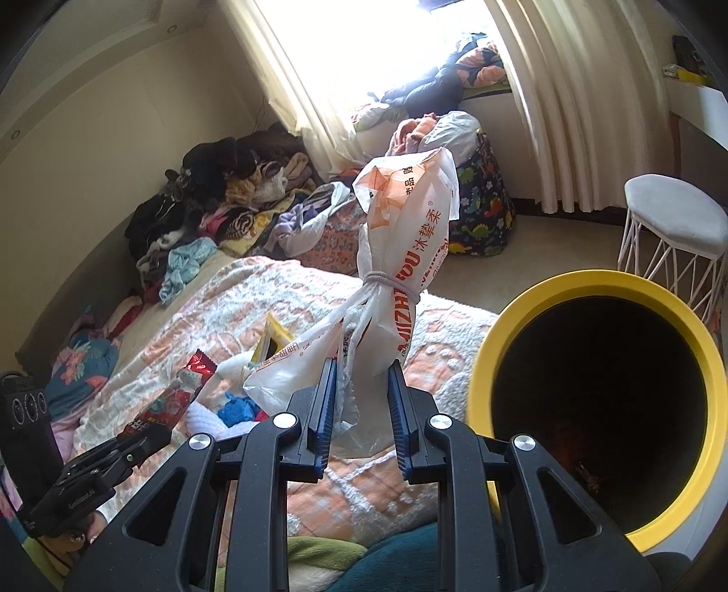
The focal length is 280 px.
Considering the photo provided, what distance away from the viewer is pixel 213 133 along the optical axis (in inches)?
75.28

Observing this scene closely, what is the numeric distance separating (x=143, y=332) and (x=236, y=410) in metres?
1.127

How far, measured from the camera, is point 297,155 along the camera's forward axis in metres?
1.666

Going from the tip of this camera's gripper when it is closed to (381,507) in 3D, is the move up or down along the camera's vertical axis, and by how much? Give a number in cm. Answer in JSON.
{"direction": "down", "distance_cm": 14.4}

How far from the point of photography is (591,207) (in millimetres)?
826

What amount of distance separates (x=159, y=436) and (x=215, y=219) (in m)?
1.689

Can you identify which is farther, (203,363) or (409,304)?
(203,363)

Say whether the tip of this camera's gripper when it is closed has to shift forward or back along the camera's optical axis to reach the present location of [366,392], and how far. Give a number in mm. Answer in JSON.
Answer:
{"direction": "back", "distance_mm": 18}

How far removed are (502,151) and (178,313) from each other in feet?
4.790

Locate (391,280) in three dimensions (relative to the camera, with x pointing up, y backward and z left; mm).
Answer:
(9, -129, -14)

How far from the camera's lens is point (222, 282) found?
2.375ft

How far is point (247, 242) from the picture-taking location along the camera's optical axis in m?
1.579

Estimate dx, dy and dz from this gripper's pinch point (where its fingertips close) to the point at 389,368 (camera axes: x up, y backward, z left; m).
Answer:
(0.008, 0.016, -0.010)

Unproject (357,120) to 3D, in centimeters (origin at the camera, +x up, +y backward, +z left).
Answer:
(110.3, -147.8, 3.0)

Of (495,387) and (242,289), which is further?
(242,289)

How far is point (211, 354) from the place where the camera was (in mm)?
463

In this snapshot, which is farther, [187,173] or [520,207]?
[187,173]

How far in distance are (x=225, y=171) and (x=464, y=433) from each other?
72.86 inches

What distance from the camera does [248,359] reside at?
0.362 meters

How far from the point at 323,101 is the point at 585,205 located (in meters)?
1.485

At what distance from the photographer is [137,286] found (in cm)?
154.6

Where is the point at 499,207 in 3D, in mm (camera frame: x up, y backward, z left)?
(385, -1026, -577)

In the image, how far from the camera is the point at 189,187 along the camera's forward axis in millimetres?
1431

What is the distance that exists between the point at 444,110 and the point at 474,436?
1.385 m

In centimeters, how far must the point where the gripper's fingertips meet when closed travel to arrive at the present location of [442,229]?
8.1

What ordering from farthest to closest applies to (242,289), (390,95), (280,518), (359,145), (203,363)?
1. (359,145)
2. (390,95)
3. (242,289)
4. (203,363)
5. (280,518)

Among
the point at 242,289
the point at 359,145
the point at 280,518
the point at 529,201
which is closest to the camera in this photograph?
the point at 280,518
